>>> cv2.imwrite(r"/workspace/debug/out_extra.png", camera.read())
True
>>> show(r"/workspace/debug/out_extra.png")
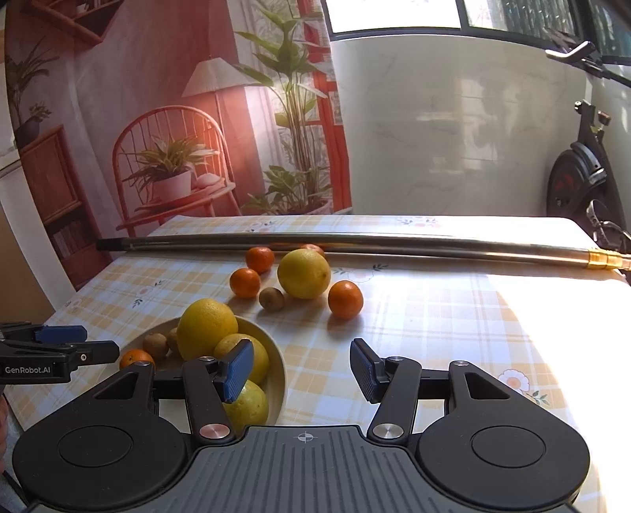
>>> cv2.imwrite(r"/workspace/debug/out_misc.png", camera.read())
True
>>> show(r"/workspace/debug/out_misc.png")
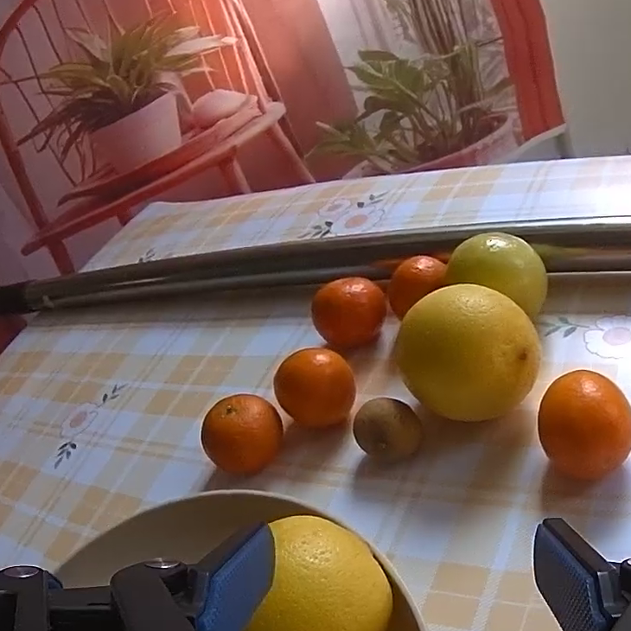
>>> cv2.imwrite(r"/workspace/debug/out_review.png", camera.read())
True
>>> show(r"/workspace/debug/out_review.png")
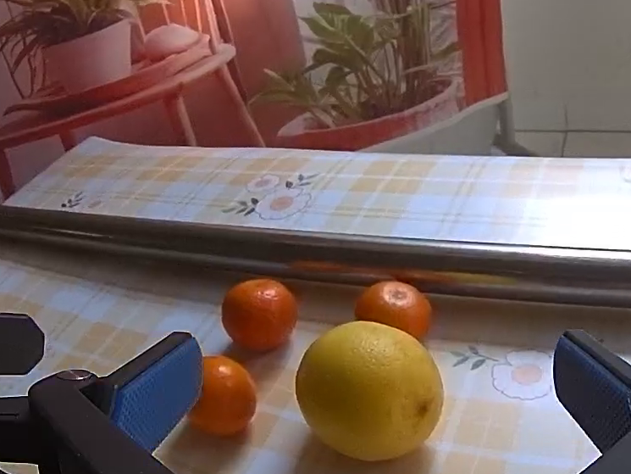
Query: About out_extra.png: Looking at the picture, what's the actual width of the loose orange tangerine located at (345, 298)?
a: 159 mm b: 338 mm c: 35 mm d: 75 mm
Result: c
